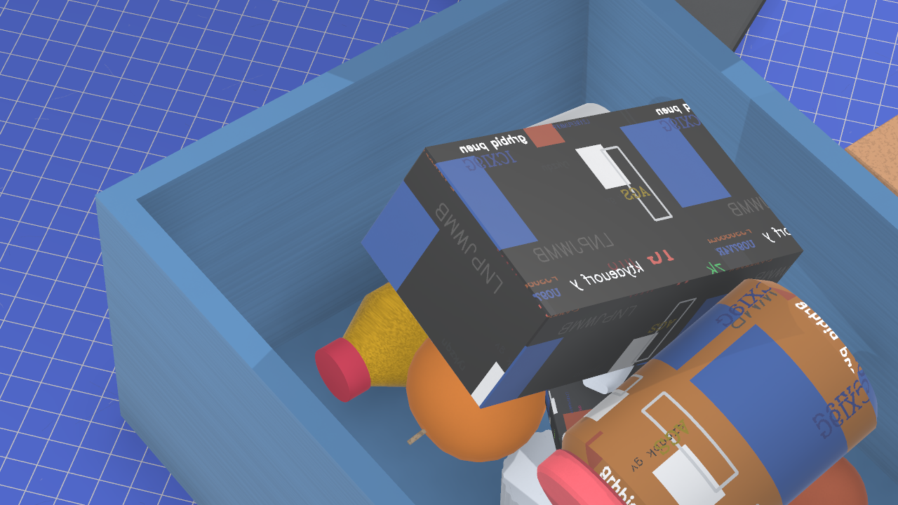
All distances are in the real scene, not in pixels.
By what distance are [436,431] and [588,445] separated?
6.37 inches

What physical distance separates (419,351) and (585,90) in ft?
0.648

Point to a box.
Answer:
(572, 245)

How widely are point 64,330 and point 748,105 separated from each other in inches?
15.00

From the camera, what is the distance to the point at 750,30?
1.684m

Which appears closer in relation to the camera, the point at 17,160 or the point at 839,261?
the point at 839,261

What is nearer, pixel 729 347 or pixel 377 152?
pixel 729 347

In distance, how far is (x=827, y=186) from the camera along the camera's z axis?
139.5 cm

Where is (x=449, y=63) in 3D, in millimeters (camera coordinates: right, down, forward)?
(0, -94, 1458)

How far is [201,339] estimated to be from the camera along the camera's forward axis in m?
1.341

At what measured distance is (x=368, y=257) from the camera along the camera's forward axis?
60.01 inches

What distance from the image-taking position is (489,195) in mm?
1268

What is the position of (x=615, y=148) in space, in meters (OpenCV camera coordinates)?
(0.076, -0.047, 1.336)

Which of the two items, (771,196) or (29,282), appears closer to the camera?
(771,196)

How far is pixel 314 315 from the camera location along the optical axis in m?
1.527

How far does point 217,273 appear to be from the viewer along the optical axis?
4.747ft

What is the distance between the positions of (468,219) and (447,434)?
189mm

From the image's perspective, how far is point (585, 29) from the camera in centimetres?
151.6
